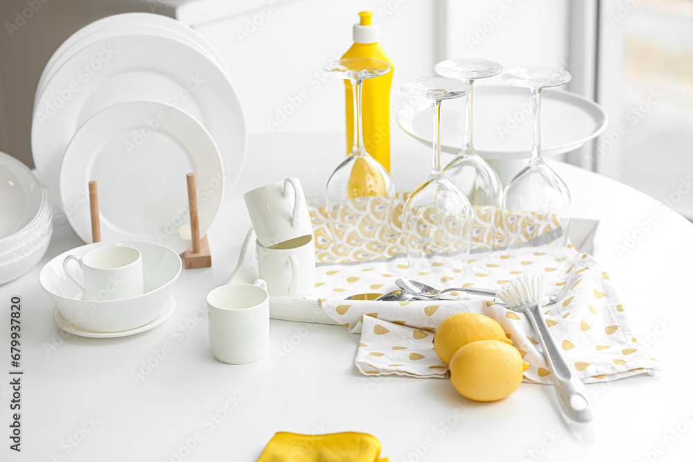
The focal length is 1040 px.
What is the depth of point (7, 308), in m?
1.121
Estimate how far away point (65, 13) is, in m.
1.680
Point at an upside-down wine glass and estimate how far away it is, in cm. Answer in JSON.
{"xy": [437, 201], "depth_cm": 111.5}
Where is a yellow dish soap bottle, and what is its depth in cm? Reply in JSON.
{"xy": [371, 93], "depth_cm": 129.8}
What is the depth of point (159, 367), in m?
1.016
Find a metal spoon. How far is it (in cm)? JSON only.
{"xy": [437, 293], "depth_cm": 107.8}
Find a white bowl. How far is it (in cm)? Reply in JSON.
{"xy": [113, 309], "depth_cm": 103.3}
